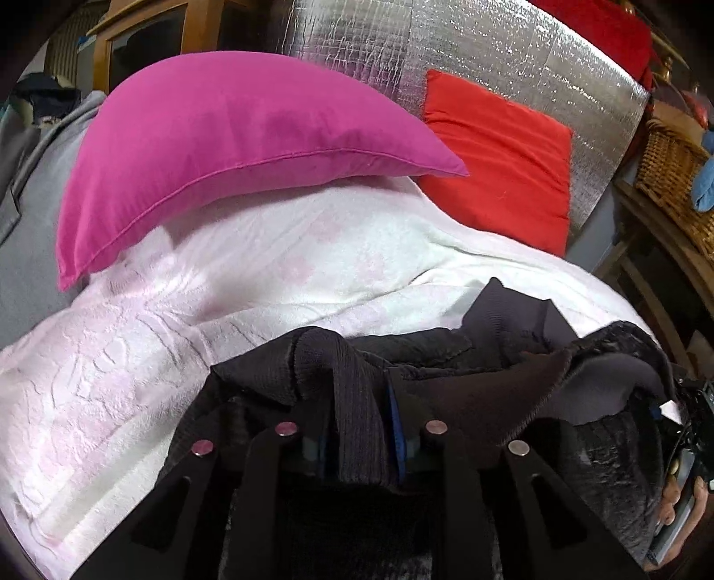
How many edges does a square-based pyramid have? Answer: Eight edges
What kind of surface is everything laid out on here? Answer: It looks like a bed or couch covered with a white and pale pink fuzzy blanket.
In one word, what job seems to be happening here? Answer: Folding
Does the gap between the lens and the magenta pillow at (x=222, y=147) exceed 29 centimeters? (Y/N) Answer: N.
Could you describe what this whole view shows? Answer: A dark garment lies bunched up on a pale, soft cover, with the gripper's black jaws reaching over it. Behind it are a bright pink pillow and a red one, in front of a shiny silver sheet. Wooden furniture and a wicker basket show around the edges, and a hand is partly visible at the lower right.
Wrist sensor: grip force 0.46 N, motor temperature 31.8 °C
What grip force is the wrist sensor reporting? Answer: The grip force is 0.46 N.
